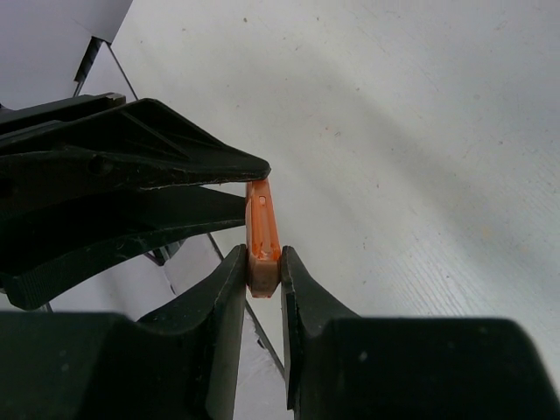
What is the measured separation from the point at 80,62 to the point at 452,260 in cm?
71.8

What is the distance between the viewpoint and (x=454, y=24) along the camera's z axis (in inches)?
10.89

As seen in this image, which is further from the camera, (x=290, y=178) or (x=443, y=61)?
(x=290, y=178)

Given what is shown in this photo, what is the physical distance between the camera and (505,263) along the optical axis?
0.254m

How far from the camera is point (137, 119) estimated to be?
17.9cm

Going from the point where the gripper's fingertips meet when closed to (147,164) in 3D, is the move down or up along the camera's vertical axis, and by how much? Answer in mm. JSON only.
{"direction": "up", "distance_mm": 39}

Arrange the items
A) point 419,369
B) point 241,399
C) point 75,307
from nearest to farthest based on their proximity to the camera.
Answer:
point 419,369 < point 241,399 < point 75,307

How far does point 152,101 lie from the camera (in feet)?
0.601

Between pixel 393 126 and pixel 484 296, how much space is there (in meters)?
0.158

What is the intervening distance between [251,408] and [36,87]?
0.680 meters

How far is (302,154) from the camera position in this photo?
361 mm

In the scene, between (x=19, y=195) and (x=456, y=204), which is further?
(x=456, y=204)

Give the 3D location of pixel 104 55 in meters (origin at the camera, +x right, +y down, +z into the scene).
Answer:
(-0.313, -0.284, 0.604)

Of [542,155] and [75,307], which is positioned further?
[75,307]

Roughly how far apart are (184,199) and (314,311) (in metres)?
0.134

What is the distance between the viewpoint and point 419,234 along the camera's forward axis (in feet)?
0.953

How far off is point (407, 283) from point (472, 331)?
0.925 ft

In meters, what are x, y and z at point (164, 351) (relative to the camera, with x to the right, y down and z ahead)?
(-0.016, 0.019, 0.047)

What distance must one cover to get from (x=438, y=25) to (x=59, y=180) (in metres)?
0.303

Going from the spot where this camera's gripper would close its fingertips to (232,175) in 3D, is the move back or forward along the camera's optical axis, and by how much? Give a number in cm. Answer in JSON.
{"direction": "forward", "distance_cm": 2.0}

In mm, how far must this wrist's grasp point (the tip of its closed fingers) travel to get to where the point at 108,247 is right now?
76

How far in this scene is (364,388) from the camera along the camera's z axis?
0.030 m

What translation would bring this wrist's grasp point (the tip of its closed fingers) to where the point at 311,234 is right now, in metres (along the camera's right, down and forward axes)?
(0.039, 0.003, 0.203)

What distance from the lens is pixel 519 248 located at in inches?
9.82

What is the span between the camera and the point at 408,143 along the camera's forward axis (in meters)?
0.298

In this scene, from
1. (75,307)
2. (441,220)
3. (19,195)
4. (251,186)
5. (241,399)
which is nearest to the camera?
(19,195)

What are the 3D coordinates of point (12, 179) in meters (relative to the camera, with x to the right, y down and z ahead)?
(-0.094, -0.012, 0.120)
